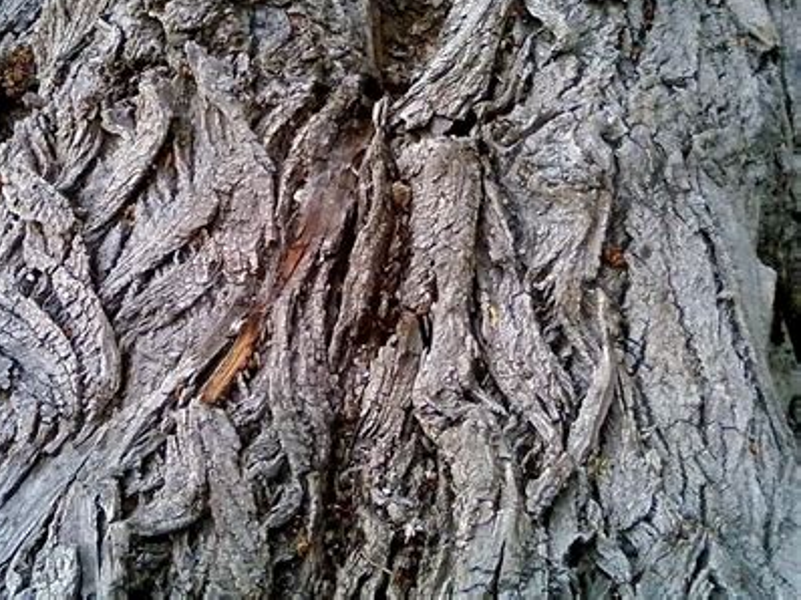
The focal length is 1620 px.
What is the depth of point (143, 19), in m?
1.188
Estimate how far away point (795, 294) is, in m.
1.223
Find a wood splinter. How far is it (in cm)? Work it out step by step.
Location: (232, 361)
Endpoints: (206, 403), (260, 313)
Apparent size = √((260 - 206)² + (403 - 313)²) = 105 px
True size ≈ 7.0 cm
Depth = focal length · true size / apparent size = 1620 · 7.0 / 105 = 108.0 cm
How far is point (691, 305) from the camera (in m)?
1.070
